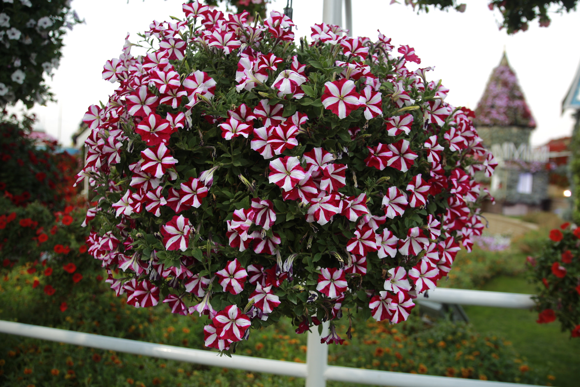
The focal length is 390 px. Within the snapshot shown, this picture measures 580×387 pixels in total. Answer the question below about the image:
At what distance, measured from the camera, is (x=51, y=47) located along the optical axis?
221 cm

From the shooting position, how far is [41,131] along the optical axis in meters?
4.35

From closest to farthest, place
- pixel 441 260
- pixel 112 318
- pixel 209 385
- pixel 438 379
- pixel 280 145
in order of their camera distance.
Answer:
pixel 280 145 → pixel 441 260 → pixel 438 379 → pixel 209 385 → pixel 112 318

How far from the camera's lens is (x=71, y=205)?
10.7 ft

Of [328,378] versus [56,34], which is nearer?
[328,378]

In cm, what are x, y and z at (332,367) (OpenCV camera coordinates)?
(17, 71, 160)

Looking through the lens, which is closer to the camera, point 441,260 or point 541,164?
point 441,260

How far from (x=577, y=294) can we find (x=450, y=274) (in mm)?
3464

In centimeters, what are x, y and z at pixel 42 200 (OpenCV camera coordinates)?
(-175, 5, 287)

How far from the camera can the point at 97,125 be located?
1.06 metres

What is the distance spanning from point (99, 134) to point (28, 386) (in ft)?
4.79

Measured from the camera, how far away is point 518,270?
5.68 m

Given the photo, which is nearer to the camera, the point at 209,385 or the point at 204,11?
the point at 204,11

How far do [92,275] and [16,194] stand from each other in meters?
0.91

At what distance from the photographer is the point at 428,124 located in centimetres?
101

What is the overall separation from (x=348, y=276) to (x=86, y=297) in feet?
7.77

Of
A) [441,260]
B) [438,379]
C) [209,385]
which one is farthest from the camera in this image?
[209,385]

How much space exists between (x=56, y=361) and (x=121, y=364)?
330 millimetres

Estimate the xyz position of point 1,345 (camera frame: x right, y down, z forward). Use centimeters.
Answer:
(-158, 83, 223)

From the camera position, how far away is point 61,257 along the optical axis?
7.07ft

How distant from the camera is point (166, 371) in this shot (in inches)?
89.0

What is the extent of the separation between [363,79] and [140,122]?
0.53 meters

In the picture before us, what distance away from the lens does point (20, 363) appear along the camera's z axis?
219cm
